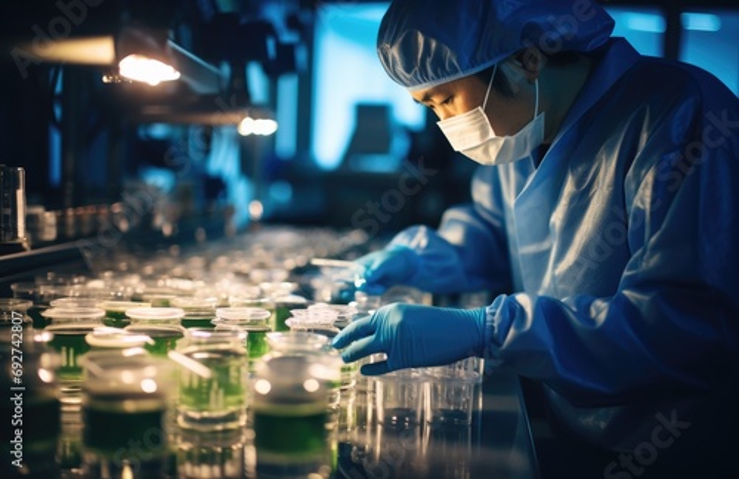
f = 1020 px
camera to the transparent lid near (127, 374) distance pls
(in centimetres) ~94.1 centimetres
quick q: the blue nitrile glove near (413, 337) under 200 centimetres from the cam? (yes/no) yes
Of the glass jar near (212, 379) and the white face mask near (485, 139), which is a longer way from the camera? the white face mask
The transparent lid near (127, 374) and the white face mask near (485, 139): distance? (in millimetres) ~640 millimetres
